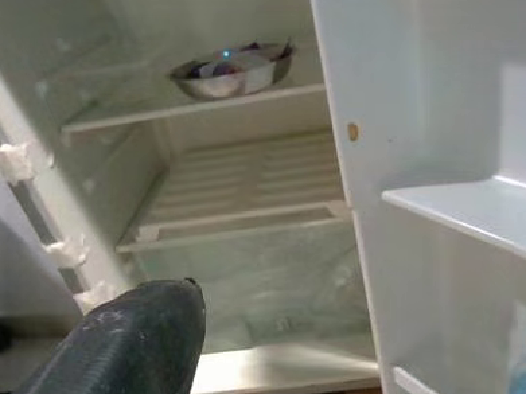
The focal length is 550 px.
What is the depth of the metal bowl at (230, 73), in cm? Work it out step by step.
Real size ≈ 13.8 cm
Edge pixels: (177, 85), (291, 60)
Apparent size = √((291 − 177)² + (85 − 60)²) = 117 px
Depth = focal length × real size ÷ apparent size = 550 × 13.8 ÷ 117 = 64.9 cm
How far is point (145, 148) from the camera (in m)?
0.888
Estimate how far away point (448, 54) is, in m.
0.421
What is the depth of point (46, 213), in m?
0.648
